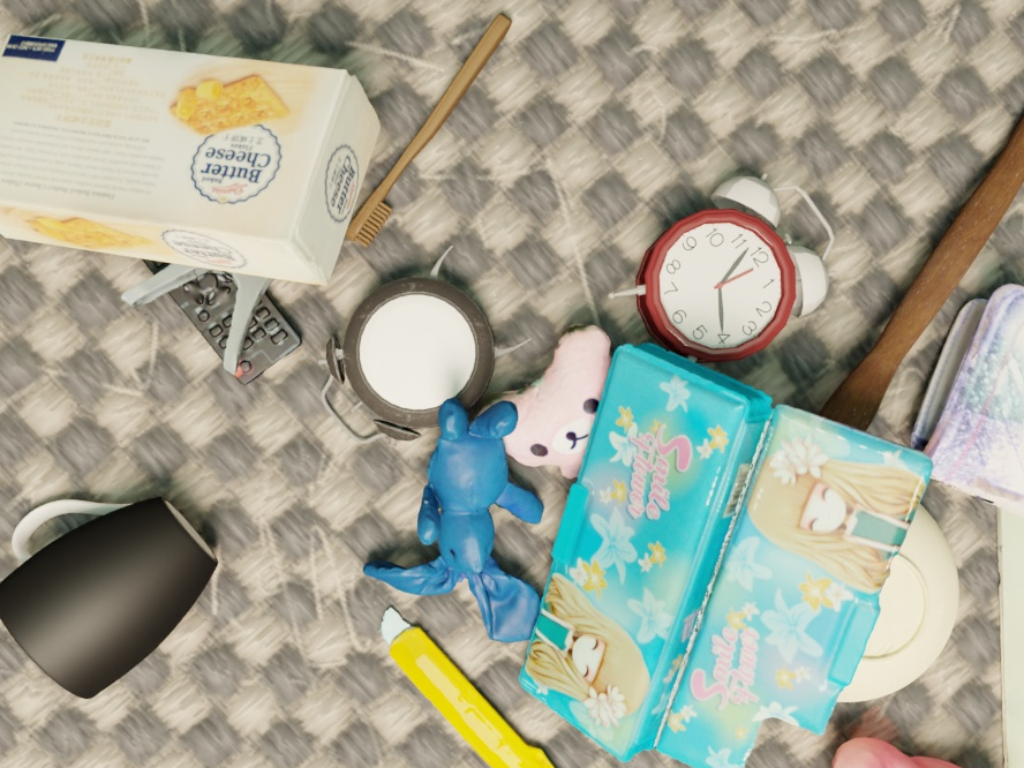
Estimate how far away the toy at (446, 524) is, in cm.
62.0
